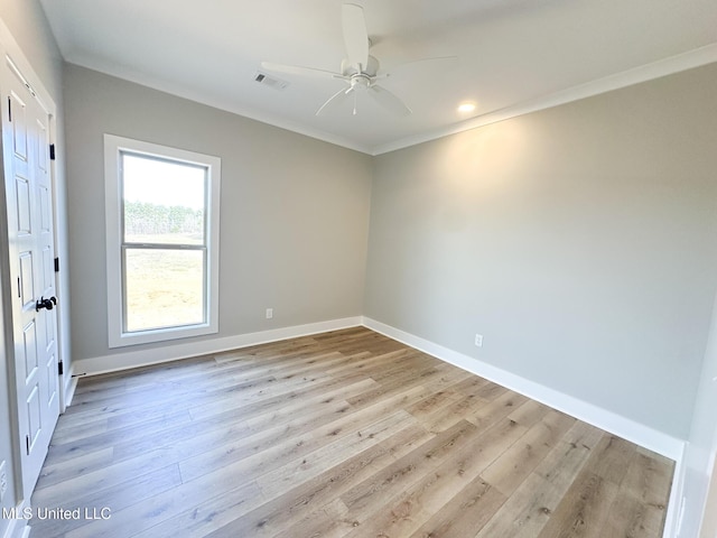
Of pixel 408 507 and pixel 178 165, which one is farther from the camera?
pixel 178 165

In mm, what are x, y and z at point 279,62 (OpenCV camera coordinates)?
(-629, -1647, 2312)

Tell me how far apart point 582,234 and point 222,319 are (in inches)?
145

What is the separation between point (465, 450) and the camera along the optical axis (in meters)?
2.01

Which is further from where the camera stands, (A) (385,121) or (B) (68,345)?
(A) (385,121)

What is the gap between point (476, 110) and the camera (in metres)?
2.94

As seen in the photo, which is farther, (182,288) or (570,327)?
(182,288)

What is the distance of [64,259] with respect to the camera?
7.47ft

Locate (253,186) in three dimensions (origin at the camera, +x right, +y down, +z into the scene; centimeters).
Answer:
(-122, -96, 338)

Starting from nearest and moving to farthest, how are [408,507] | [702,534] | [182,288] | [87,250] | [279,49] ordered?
1. [702,534]
2. [408,507]
3. [279,49]
4. [87,250]
5. [182,288]

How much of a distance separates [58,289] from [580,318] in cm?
405

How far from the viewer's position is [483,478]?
5.82 ft

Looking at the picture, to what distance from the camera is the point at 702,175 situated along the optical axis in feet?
6.36

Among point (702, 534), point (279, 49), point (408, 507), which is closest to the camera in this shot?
point (702, 534)

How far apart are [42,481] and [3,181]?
5.10 ft

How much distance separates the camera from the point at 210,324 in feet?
10.7

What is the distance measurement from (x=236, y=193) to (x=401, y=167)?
2.18m

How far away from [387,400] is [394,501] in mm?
989

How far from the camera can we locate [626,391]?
2248 millimetres

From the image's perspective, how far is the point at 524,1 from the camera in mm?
1593

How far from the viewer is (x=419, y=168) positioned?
149 inches

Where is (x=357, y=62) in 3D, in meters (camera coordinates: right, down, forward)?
(0.00, -1.27, 1.79)

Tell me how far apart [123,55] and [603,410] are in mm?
4823
